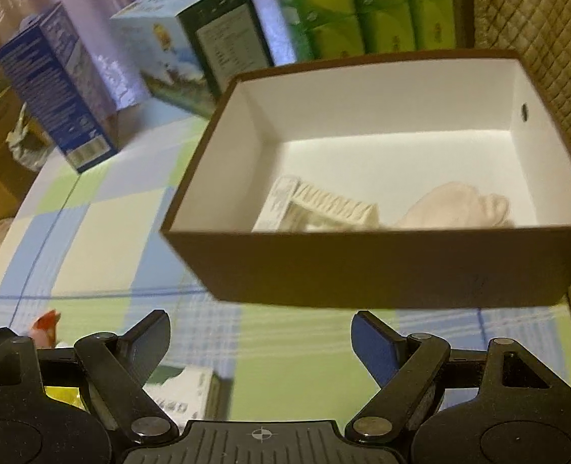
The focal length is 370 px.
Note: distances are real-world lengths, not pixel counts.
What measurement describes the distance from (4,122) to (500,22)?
1.514 metres

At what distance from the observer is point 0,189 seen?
104.3cm

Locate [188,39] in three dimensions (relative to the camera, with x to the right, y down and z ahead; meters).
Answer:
(-0.127, -0.258, 0.450)

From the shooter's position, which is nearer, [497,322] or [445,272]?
[445,272]

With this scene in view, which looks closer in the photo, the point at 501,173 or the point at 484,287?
the point at 484,287

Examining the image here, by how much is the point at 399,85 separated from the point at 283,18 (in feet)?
0.626

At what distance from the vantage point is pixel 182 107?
643 millimetres

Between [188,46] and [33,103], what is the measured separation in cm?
28.4

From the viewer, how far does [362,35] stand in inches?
18.35

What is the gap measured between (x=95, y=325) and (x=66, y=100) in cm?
36.9

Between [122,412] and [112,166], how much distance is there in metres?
0.621

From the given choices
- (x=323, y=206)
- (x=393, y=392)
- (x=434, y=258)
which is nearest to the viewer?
(x=393, y=392)

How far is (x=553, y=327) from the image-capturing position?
0.887 feet

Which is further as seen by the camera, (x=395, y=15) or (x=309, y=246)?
(x=395, y=15)

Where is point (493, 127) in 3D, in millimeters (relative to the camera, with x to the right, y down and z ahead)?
(268, -131, 421)

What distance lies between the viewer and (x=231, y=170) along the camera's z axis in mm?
425

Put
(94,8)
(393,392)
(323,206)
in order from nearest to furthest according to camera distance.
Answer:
(393,392)
(323,206)
(94,8)

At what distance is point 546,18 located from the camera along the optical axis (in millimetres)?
465

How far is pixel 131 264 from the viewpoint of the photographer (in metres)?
0.449

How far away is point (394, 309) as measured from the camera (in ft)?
1.073

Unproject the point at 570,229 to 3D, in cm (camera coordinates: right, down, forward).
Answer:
(19.1, -0.1, 20.1)

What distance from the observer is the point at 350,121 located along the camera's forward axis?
464 mm

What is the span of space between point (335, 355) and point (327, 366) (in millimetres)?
12
